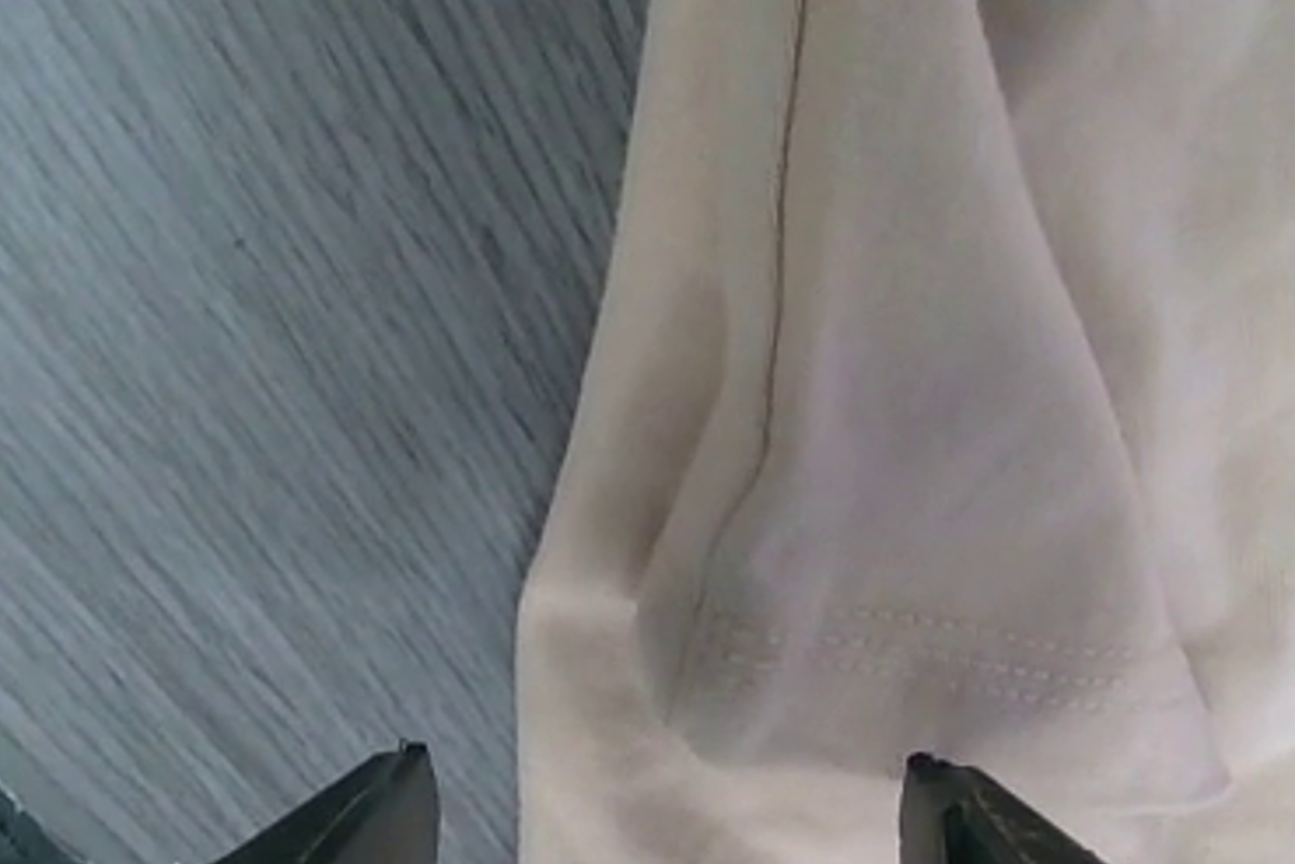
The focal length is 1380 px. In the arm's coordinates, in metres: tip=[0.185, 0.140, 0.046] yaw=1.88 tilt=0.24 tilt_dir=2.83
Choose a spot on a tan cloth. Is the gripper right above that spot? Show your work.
Tan cloth: pixel (1202, 355)
Where the gripper would land: (665, 748)
Offset right in the picture ≈ 0.067 m
Offset up in the picture ≈ 0.032 m
Picture right, in the arm's axes = (cos(yaw), sin(yaw)) = (cos(1.88), sin(1.88)) = (-0.304, 0.953)
Picture up, in the arm's axes = (-sin(yaw), cos(yaw)) = (-0.953, -0.304)
Move = offset right × picture right + offset up × picture up = 0.067 × (-0.304, 0.953) + 0.032 × (-0.953, -0.304) = (-0.051, 0.054) m
Goal = tip + move = (0.185, 0.140) + (-0.051, 0.054) = (0.134, 0.194) m
Length of the move = √((-0.051)² + 0.054²) = 0.074 m
Lined up (within 0.02 m)? 0.074 ≥ 0.02, so no
